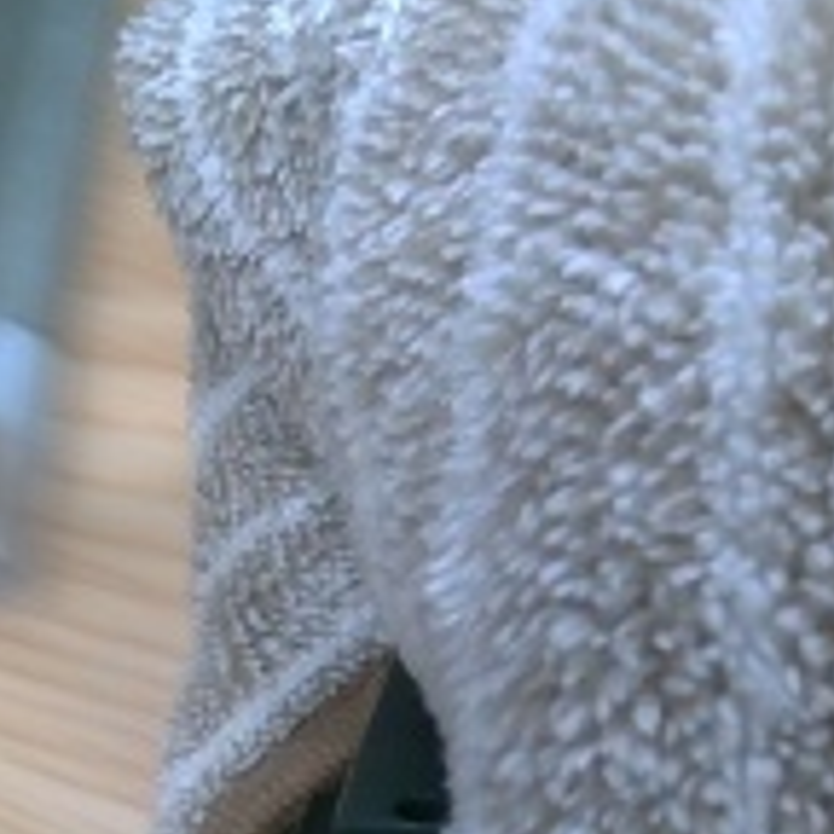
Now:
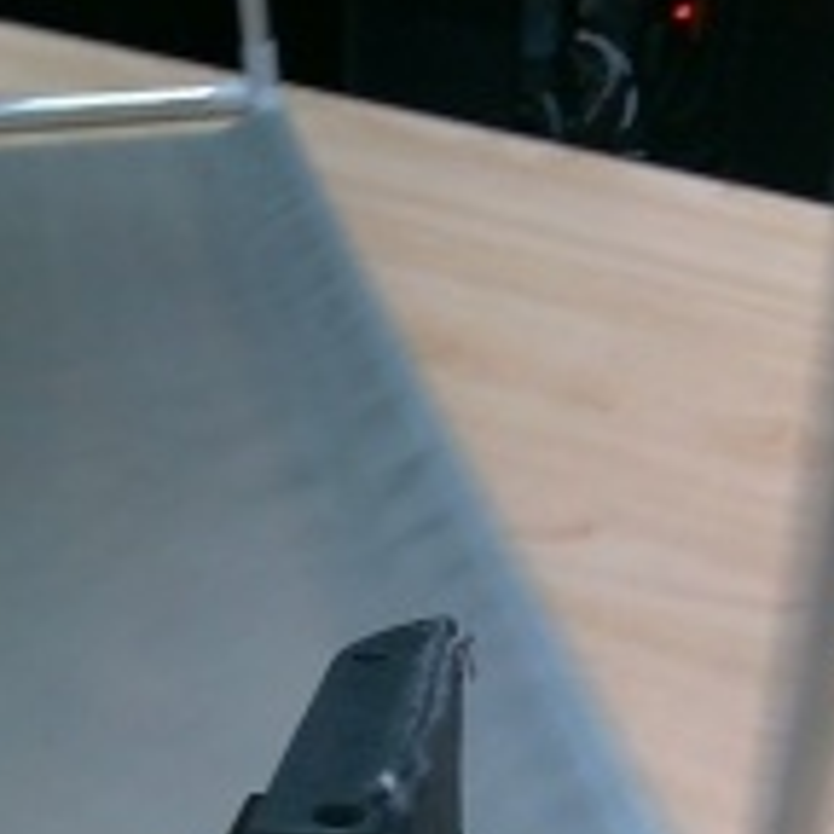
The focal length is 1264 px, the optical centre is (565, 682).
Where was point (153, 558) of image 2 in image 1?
out of view
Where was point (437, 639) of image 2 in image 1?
moved
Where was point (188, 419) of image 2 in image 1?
out of view
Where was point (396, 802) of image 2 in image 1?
on the gripper
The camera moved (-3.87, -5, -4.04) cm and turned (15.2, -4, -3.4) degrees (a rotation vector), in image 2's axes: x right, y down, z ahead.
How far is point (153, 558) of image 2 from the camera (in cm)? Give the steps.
In image 1: out of view, so can't triangulate
Depth ≈ 29.9 cm
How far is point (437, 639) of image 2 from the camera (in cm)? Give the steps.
In image 1: it moved, so can't triangulate
Depth ≈ 10.1 cm
